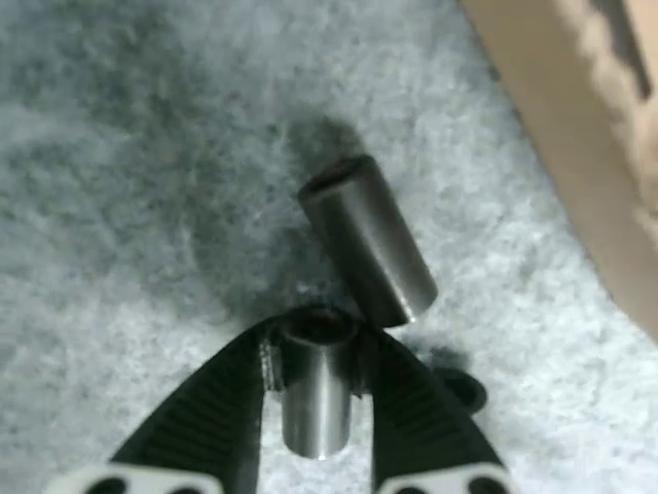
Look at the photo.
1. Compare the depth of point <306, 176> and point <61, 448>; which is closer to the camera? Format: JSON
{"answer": "point <306, 176>"}
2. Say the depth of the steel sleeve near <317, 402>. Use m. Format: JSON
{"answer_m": 0.103}
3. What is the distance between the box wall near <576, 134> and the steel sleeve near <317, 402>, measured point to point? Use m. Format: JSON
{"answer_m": 0.075}
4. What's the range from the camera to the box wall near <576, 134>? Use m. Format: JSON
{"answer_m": 0.084}
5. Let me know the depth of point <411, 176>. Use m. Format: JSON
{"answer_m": 0.096}
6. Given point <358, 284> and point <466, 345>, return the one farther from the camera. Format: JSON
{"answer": "point <466, 345>"}
